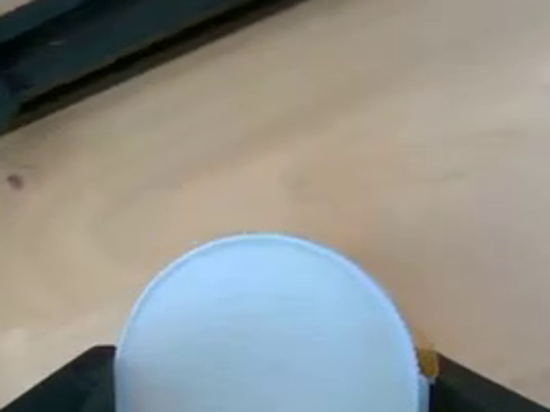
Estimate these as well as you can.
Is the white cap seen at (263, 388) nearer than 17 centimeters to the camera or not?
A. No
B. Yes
B.
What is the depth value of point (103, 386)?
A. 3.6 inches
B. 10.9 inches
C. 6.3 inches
A.
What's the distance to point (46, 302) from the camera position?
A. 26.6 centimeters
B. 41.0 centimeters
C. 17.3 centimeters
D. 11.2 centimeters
C.
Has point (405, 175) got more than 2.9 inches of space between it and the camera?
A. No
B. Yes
B.
